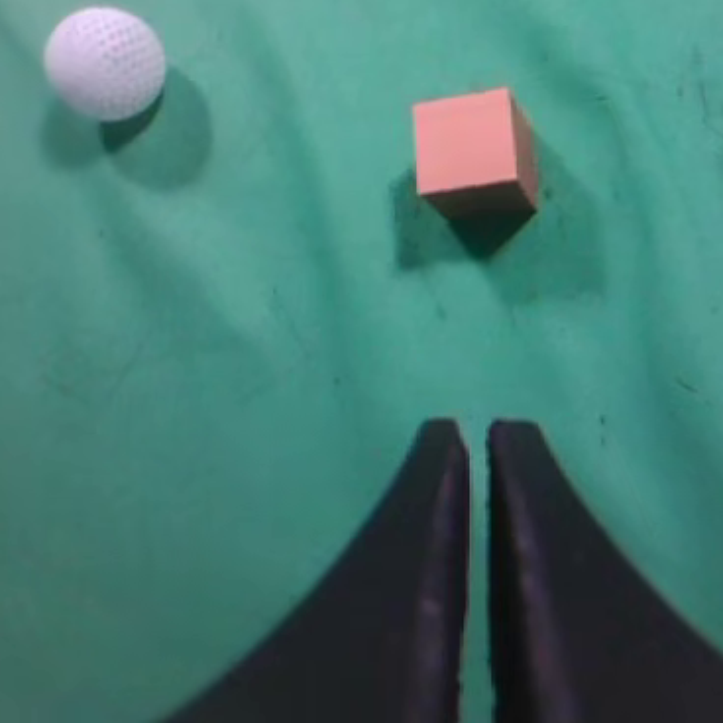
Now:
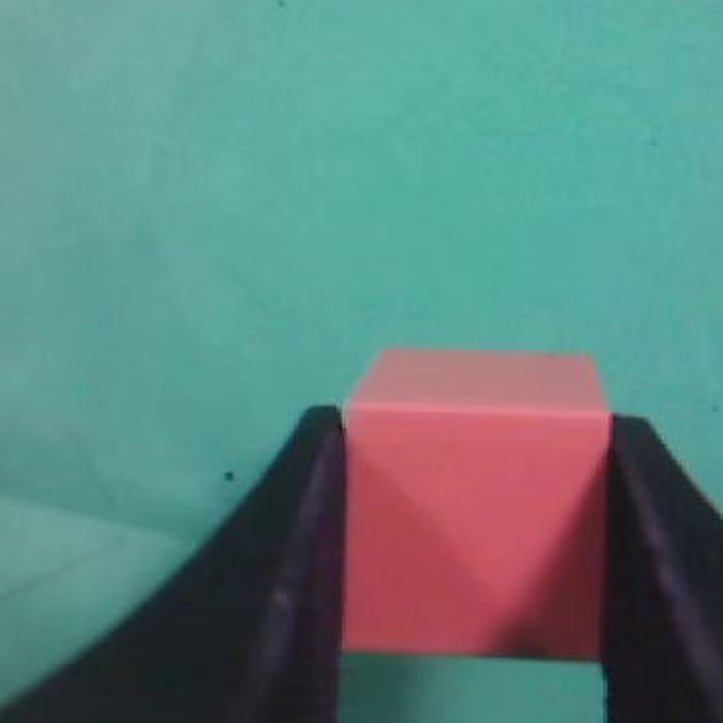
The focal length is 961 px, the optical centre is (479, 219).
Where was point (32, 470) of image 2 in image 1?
out of view
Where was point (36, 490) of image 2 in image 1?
out of view
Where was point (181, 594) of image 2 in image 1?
on the gripper
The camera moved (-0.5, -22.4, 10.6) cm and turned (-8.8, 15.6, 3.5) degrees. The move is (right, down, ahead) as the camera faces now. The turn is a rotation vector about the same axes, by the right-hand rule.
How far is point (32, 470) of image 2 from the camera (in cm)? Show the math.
Same point in image 1: out of view, so can't triangulate
Estimated depth: about 20.9 cm
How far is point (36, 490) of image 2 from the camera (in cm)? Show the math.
Same point in image 1: out of view, so can't triangulate
Estimated depth: about 20.8 cm
